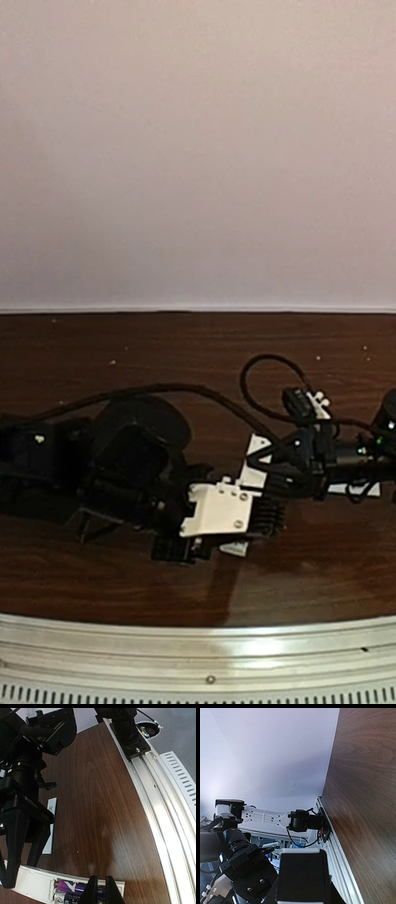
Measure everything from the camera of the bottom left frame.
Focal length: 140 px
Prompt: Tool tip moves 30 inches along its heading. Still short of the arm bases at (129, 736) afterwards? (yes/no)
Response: No.

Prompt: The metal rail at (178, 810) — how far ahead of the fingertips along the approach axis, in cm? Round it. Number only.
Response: 15

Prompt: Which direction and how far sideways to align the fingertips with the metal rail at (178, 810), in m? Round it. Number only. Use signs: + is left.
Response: -0.15

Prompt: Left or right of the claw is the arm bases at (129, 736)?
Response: right

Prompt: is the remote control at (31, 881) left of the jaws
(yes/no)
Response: Yes.

